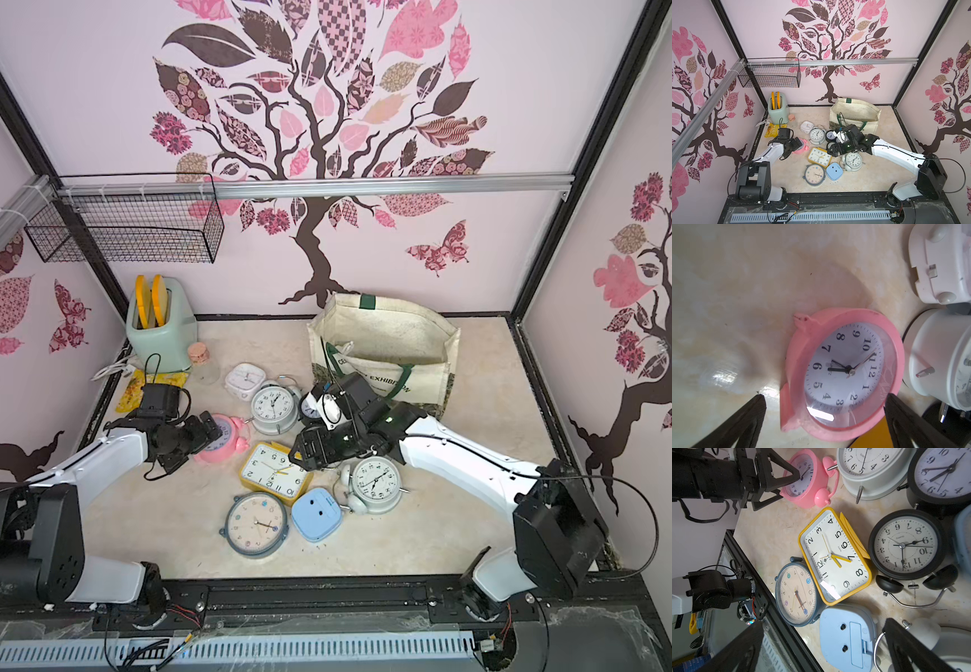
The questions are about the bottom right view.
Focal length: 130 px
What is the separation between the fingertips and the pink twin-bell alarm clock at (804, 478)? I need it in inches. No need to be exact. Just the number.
11
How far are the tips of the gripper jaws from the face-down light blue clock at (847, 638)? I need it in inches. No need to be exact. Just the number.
5
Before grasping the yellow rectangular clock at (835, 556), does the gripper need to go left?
no
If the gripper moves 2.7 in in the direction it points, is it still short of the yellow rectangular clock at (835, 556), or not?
yes
